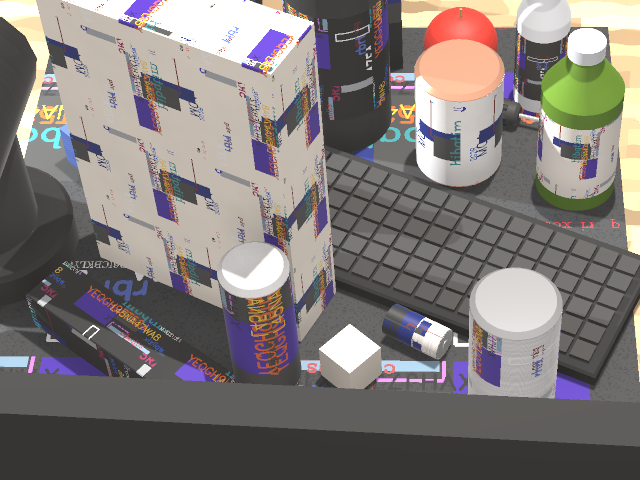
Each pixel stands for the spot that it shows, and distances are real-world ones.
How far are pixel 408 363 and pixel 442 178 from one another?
189mm

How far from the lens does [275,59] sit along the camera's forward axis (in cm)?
106.4

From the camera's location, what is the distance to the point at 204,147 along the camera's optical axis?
1.154 meters

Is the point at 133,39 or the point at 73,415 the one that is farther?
the point at 133,39

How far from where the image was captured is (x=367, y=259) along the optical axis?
1311mm

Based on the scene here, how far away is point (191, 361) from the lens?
1.221 meters

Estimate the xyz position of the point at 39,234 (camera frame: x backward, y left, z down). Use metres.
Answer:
(-1.322, 0.232, -0.005)

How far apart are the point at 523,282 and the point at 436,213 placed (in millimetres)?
202

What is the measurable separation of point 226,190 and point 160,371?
0.494 feet

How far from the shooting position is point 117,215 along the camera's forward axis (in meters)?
1.285

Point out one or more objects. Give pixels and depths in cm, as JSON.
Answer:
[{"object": "box", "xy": [114, 331], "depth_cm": 124.4}]

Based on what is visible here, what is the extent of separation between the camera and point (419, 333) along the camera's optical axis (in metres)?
1.246

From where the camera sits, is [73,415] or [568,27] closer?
[73,415]

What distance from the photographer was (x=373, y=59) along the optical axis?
134.3 centimetres

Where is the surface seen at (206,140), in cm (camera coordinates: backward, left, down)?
(-114.7, 8.1, -7.1)

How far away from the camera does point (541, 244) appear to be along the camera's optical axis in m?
1.310

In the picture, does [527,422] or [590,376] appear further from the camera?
[590,376]

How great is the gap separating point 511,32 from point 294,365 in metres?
0.446
